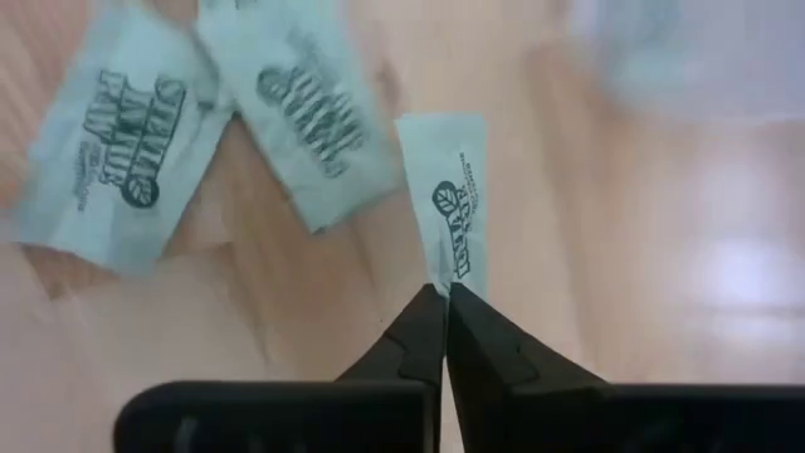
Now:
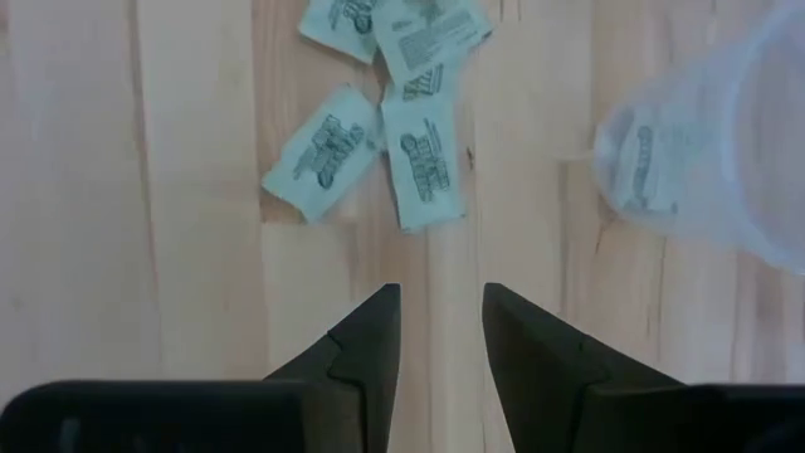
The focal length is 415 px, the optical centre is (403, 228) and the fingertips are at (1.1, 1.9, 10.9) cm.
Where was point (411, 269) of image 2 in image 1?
[347, 282]
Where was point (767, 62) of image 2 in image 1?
out of view
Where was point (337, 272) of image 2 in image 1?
[226, 327]
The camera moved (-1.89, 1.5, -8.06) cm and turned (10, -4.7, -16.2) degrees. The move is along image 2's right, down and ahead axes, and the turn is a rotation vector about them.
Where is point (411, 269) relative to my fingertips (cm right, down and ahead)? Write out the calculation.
Match in image 1: (347, 282)
Lens distortion: small
With the camera's turn undone = (347, 282) rotated by (-10, 4.7, 16.2) degrees = (356, 343)
Disparity in y = 343 - 269 = 74 px
Pixels from centre = 343 - 228 = 115 px
Depth = (focal length * move down - pixels from centre * move ahead) / disparity = (415 * 1.5 - 115 * (-8.06)) / 74 = (622.5 - (-926.9)) / 74 = 1549.4 / 74 = 20.9 cm
Right of the camera = (x - centre x) * depth / focal length = (411 - 403) * 20.9 / 415 = 0.4 cm
Down from the camera = (y - centre y) * depth / focal length = (269 - 228) * 20.9 / 415 = 2.1 cm
From the fingertips = (right, down, depth) - fingertips = (0.4, 2.1, 20.9) - (1.1, 1.9, 10.9) = (-0.7, 0.2, 10.0) cm
Between the fingers? no
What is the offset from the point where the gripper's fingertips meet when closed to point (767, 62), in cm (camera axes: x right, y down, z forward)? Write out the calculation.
Match in image 1: out of view, so can't triangulate
Depth by eye: about 19.0 cm
Right of the camera: about 16.9 cm
Down from the camera: about -7.7 cm
From the fingertips = (right, down, depth) - fingertips = (16.9, -7.7, 19.0) - (1.1, 1.9, 10.9) = (15.8, -9.6, 8.1) cm
Between the fingers? no
